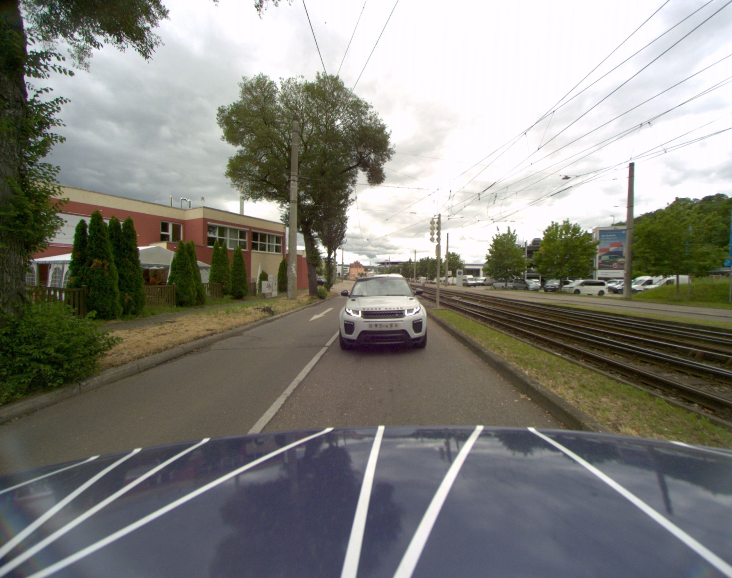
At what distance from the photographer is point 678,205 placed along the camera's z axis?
20.2m

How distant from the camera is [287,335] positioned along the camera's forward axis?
918cm

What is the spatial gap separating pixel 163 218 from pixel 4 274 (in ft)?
76.5

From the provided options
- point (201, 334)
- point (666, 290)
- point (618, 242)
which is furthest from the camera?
point (618, 242)

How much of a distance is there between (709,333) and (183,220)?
31.4 m

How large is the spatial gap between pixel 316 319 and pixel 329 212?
392 inches

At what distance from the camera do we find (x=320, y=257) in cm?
2082

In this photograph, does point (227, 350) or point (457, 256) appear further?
point (457, 256)

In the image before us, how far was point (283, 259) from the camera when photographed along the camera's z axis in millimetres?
30864

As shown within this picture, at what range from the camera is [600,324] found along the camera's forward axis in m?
10.1

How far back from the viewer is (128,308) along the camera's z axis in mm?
10607

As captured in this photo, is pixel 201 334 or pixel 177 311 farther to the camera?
pixel 177 311

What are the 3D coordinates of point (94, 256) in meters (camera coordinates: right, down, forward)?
(-8.57, -1.05, 9.73)

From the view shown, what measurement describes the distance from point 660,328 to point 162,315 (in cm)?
1832

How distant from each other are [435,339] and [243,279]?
1466cm

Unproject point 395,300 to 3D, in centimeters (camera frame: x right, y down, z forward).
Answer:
(70, 27, 673)

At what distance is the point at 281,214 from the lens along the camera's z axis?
20429 millimetres

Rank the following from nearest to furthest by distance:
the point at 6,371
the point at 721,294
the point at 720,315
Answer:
the point at 6,371, the point at 720,315, the point at 721,294

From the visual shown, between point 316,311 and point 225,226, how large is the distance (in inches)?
584

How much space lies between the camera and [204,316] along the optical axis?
11.3 m

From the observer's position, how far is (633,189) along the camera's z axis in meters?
22.2

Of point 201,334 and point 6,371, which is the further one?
point 201,334

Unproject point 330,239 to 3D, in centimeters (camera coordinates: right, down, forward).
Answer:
(-322, -464, 2715)
